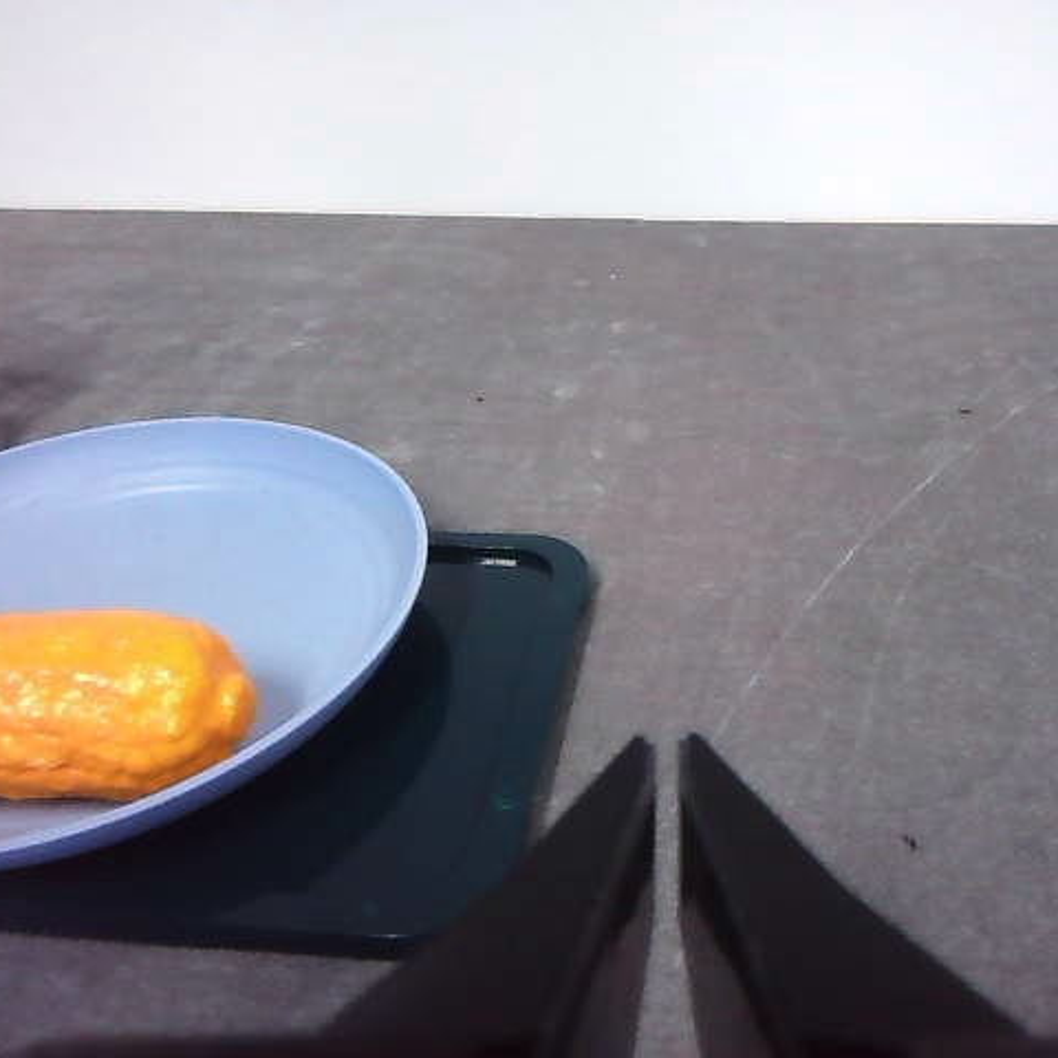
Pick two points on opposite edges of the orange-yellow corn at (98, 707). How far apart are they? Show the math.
Real size ≈ 4.7 cm
Edge pixels: (98, 611), (98, 799)
Apparent size = 799 - 611 = 188 px
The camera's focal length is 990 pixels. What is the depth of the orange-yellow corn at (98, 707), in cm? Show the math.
Depth = focal length × real size / apparent size = 990 × 4.7 / 188 = 24.8 cm
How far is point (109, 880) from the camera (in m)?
0.244
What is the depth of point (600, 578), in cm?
35.6
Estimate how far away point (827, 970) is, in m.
0.071
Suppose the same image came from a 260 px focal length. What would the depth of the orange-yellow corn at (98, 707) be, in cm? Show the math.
Depth = focal length × real size / apparent size = 260 × 4.7 / 188 = 6.5 cm
